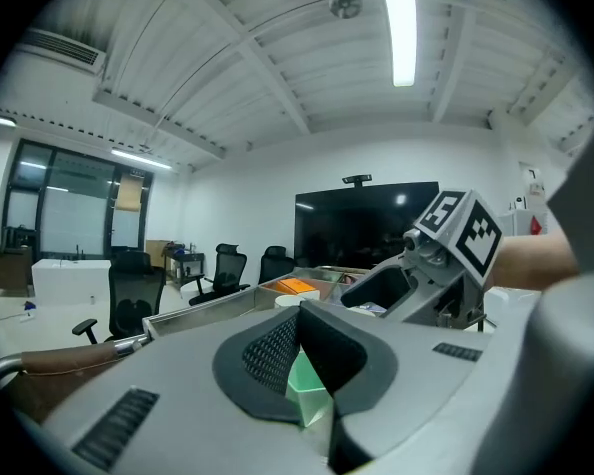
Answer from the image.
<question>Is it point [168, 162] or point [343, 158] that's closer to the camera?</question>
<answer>point [343, 158]</answer>
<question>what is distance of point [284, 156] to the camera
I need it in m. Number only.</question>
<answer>1.97</answer>
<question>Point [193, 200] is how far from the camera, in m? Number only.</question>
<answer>2.92</answer>
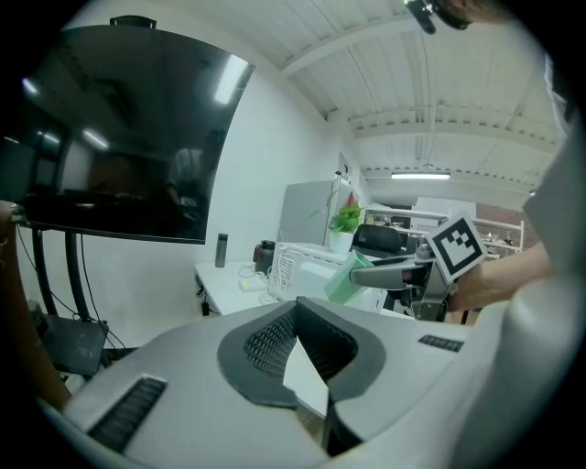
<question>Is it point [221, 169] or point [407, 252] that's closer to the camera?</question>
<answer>point [221, 169]</answer>
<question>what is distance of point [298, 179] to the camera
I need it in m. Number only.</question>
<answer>1.39</answer>
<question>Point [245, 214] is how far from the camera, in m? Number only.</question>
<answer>1.03</answer>
